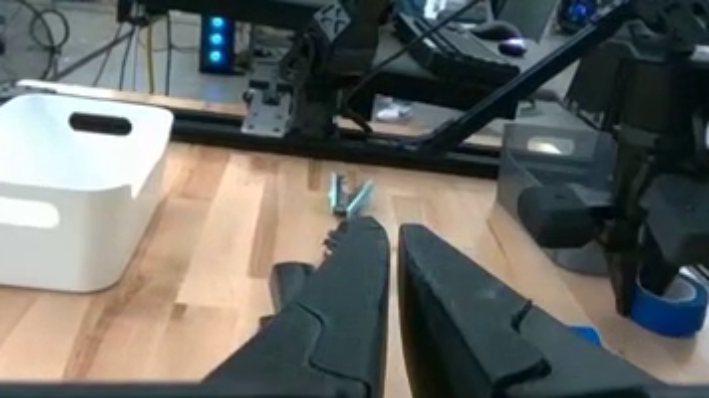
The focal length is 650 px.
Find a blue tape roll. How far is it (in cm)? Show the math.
Location: (668, 313)
Edge pixels: (634, 299), (705, 311)
Apparent size = √((705 − 634)² + (311 − 299)²) = 72 px
True size ≈ 5.5 cm
Distance = focal length × true size ÷ apparent size = 650 × 5.5 ÷ 72 = 49.7 cm
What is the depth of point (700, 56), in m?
0.420
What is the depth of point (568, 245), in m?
0.526
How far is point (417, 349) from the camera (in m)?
0.091
